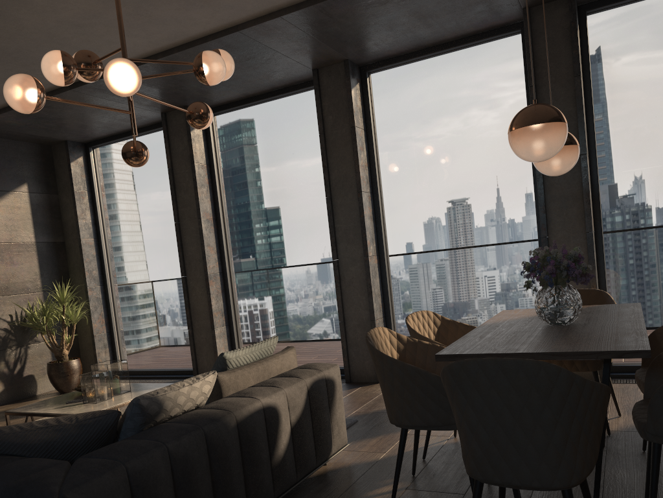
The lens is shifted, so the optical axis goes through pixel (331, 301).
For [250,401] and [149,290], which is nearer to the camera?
[250,401]

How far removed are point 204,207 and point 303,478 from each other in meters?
3.98

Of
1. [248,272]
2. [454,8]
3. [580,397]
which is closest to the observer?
[580,397]

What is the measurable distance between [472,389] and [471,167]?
3672 mm

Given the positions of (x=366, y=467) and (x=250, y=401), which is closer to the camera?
(x=250, y=401)

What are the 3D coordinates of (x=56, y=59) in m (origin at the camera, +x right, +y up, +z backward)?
(-1.50, 1.32, -3.13)

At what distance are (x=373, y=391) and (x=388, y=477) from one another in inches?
80.3

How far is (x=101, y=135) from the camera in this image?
6.95 meters

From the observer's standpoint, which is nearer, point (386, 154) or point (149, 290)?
point (386, 154)

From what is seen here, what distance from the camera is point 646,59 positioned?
4.42m

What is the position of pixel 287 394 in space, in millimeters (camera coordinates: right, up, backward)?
(-223, -473, -2912)

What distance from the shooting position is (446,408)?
8.27 feet

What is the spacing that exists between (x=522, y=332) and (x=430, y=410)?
57cm

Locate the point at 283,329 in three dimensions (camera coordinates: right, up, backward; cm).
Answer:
(-52, -30, -621)

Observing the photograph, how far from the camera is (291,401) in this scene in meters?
2.92

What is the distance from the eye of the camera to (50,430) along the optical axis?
7.25 feet

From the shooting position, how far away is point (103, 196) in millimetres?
7216

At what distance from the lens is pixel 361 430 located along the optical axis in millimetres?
3984

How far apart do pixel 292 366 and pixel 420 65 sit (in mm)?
3259

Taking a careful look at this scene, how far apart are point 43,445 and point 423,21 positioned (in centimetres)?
408

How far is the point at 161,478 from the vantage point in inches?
82.1

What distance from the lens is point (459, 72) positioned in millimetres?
5072

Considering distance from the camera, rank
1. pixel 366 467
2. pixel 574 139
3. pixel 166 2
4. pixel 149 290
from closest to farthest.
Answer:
pixel 574 139 < pixel 366 467 < pixel 166 2 < pixel 149 290
